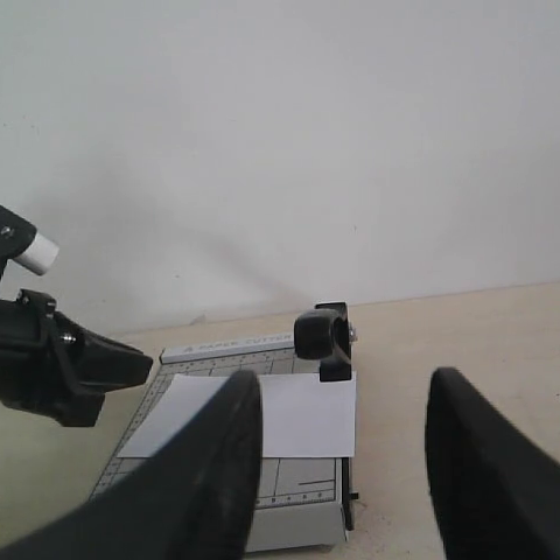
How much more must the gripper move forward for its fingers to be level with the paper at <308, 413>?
That'd be 28.7 cm.
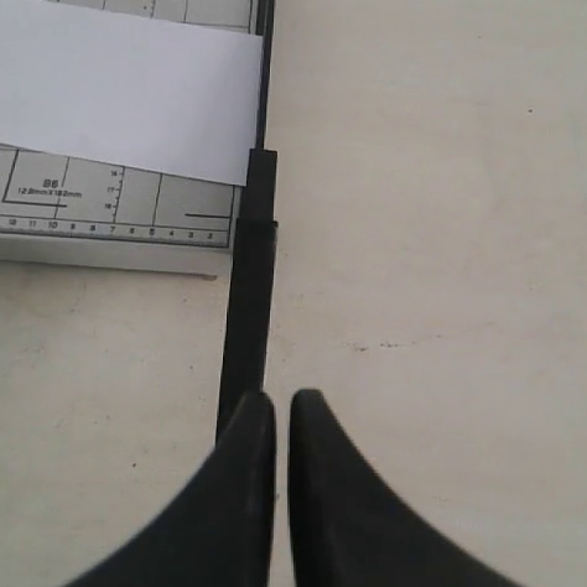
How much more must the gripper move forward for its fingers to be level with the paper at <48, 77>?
That'd be 27.7 cm.
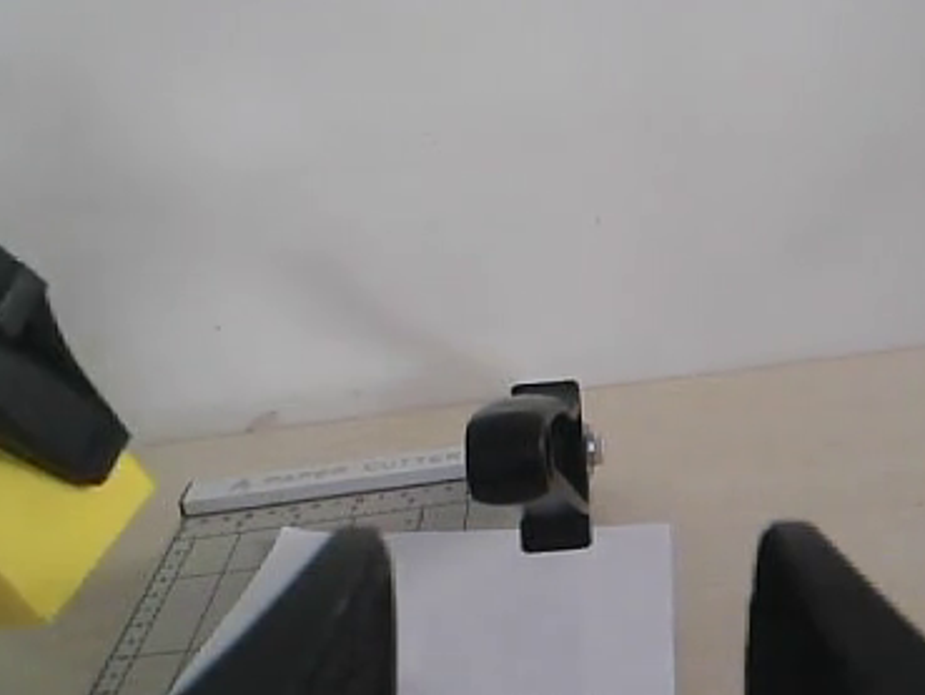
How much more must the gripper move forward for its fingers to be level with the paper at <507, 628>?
That'd be 28.0 cm.
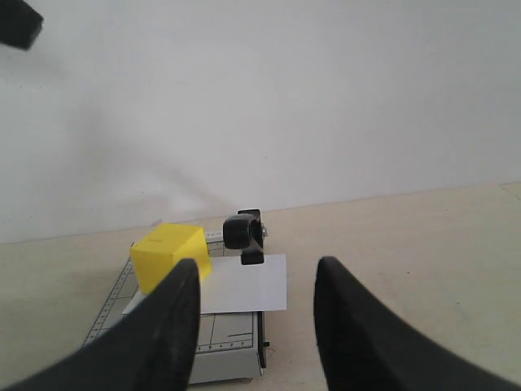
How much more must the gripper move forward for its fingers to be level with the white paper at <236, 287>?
That'd be 28.6 cm.
